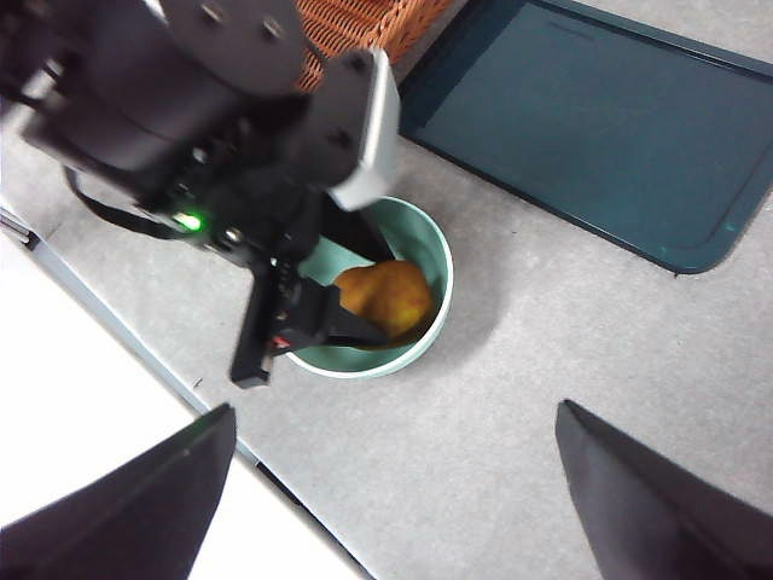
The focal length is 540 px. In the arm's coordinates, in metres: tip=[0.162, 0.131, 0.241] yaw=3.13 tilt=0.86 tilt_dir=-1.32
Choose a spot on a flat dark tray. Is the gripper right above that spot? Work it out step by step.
Flat dark tray: at (593, 121)
Where the gripper would land: (504, 502)
Gap right in the picture ~ 0.084 m
Gap up in the picture ~ 0.251 m
Picture right, in the arm's axes = (cos(yaw), sin(yaw)) = (cos(3.13), sin(3.13)) = (-1.000, 0.012)
Picture up, in the arm's axes = (-sin(yaw), cos(yaw)) = (-0.012, -1.000)
Move = gap right * picture right + gap up * picture up = 0.084 * (-1.000, 0.012) + 0.251 * (-0.012, -1.000) = (-0.087, -0.250) m
Target = tip + move = (0.162, 0.131) + (-0.087, -0.250) = (0.075, -0.119) m
Length of the move = sqrt((-0.087)**2 + (-0.250)**2) = 0.265 m
Lined up (within 0.02 m)? 0.265 >= 0.02, so no
